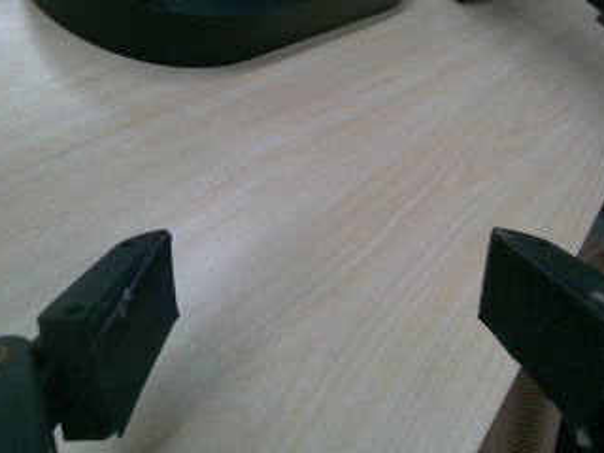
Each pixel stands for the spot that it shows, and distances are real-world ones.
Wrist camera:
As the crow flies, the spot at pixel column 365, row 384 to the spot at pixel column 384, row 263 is 2.2 inches.
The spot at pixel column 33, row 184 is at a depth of 5.9 inches.
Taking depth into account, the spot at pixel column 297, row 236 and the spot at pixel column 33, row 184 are 4.1 inches apart.
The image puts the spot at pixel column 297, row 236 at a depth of 7.0 inches.
